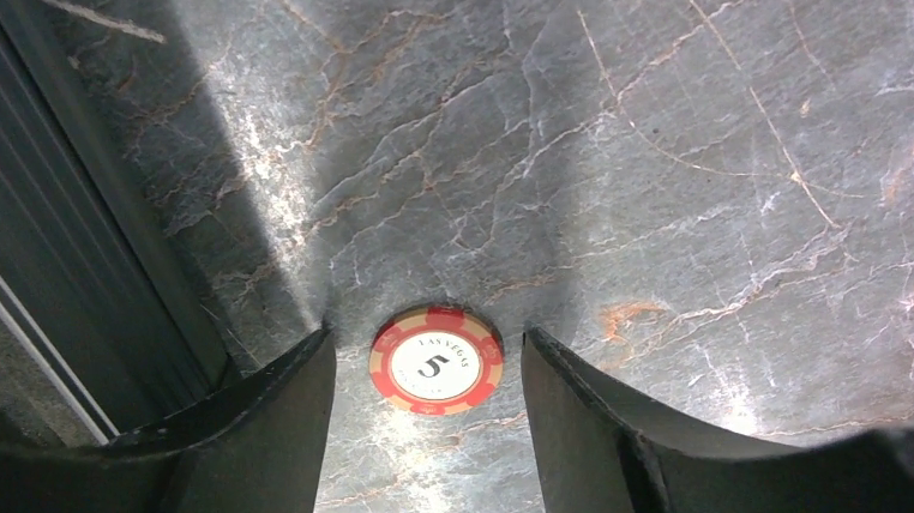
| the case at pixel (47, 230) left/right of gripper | left |
